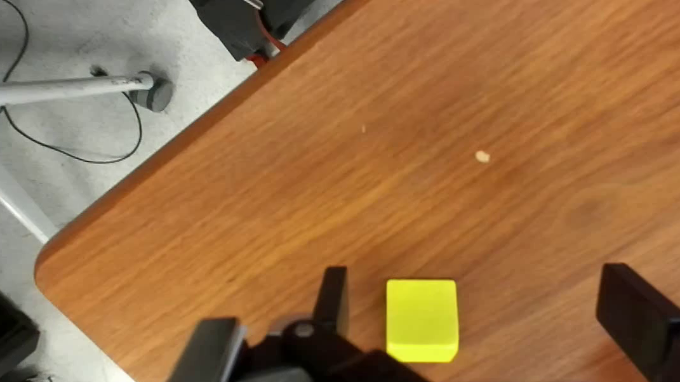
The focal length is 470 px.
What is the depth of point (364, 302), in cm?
20.9
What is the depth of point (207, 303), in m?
0.210
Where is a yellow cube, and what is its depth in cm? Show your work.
Pixel: (421, 299)
Edges: (422, 280), (422, 362)
Apparent size = 362 - 280 = 82 px
True size ≈ 3.5 cm
Depth = focal length · true size / apparent size = 470 · 3.5 / 82 = 20.1 cm
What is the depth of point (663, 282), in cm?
20.5
